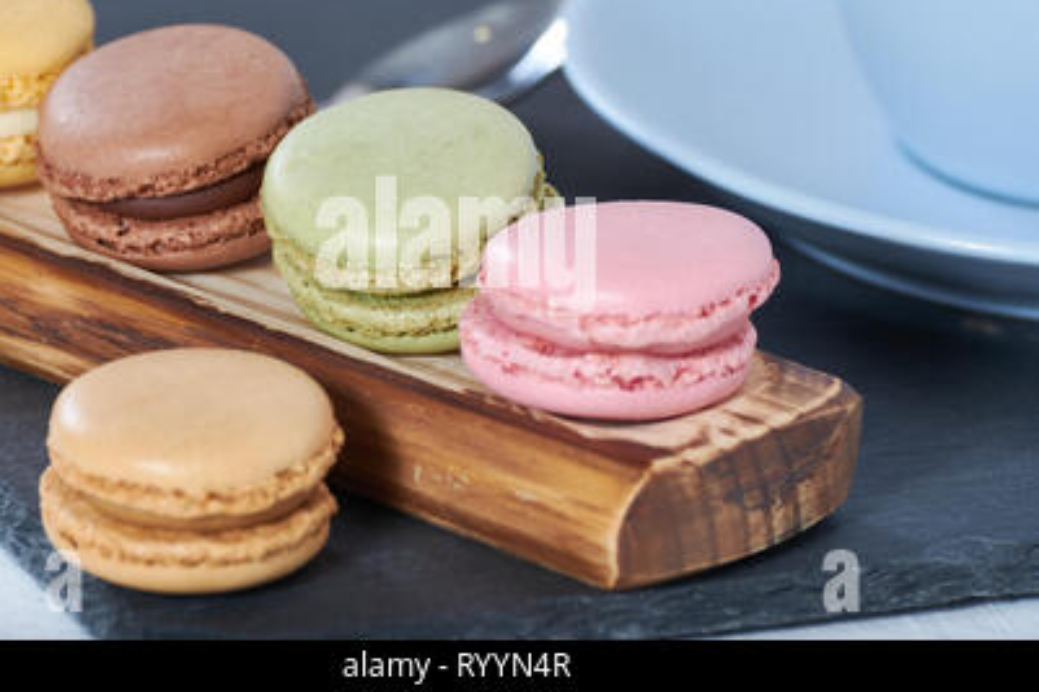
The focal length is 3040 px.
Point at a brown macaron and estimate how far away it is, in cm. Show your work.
Position in the image: (169, 143)
Endpoints: (66, 226), (283, 55)
Apparent size = √((283 - 66)² + (226 - 55)²) = 276 px
True size ≈ 4.4 cm
Depth = focal length × true size / apparent size = 3040 × 4.4 / 276 = 48.5 cm
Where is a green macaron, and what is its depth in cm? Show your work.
Position in the image: (397, 211)
Endpoints: (299, 304), (506, 110)
Apparent size = √((506 - 299)² + (304 - 110)²) = 284 px
True size ≈ 4.3 cm
Depth = focal length × true size / apparent size = 3040 × 4.3 / 284 = 46.0 cm
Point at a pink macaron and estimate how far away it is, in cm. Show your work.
Position in the image: (620, 309)
Endpoints: (462, 333), (776, 283)
Apparent size = √((776 - 462)² + (333 - 283)²) = 318 px
True size ≈ 4.6 cm
Depth = focal length × true size / apparent size = 3040 × 4.6 / 318 = 44.0 cm
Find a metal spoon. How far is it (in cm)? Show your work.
Position in the image: (478, 53)
Endpoints: (327, 99), (566, 29)
Apparent size = √((566 - 327)² + (99 - 29)²) = 249 px
True size ≈ 5.0 cm
Depth = focal length × true size / apparent size = 3040 × 5.0 / 249 = 61.0 cm
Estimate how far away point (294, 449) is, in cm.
43.0
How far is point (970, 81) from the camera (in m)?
0.53
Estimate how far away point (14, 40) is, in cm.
51.0
